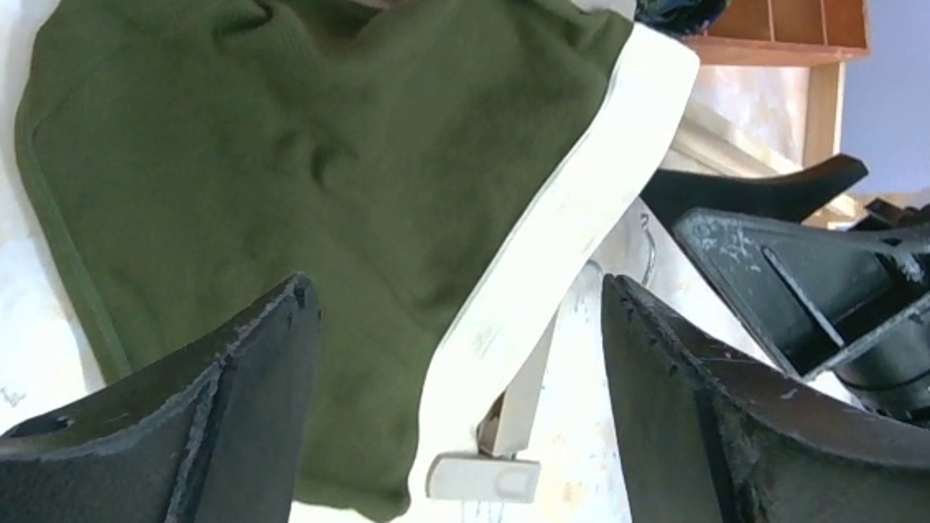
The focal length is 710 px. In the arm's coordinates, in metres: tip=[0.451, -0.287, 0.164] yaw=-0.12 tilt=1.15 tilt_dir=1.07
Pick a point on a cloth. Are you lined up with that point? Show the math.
Cloth: pixel (275, 129)
Where the gripper would land if it went straight down: (215, 296)
Offset right in the image ≈ 0.017 m
Offset up in the image ≈ 0.062 m
Image right, in the arm's axes = (cos(yaw), sin(yaw)) = (cos(-0.12), sin(-0.12)) = (0.993, -0.120)
Image up, in the arm's axes = (-sin(yaw), cos(yaw)) = (0.120, 0.993)
Move = offset right × image right + offset up × image up = 0.017 × (0.993, -0.120) + 0.062 × (0.120, 0.993) = (0.024, 0.060) m
New position = tip + move = (0.451, -0.287) + (0.024, 0.060) = (0.475, -0.227) m
Distance to move = √(0.024² + 0.060²) = 0.065 m
Lined up (within 0.02 m)? 0.065 ≥ 0.02, so no
